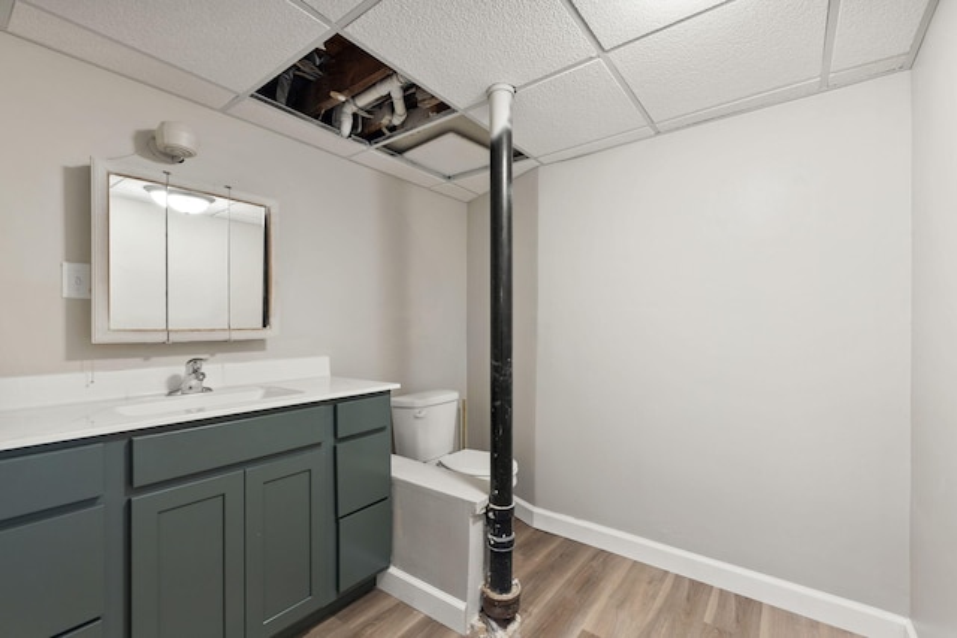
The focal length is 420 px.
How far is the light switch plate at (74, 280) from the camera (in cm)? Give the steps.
Opposite edges: (76, 262), (76, 299)
Actual size: about 13.5 cm
Size in pixels = 299 - 262 = 37 px
Distance from the camera = focal length * actual size / size in pixels = 420 * 13.5 / 37 = 153.2 cm
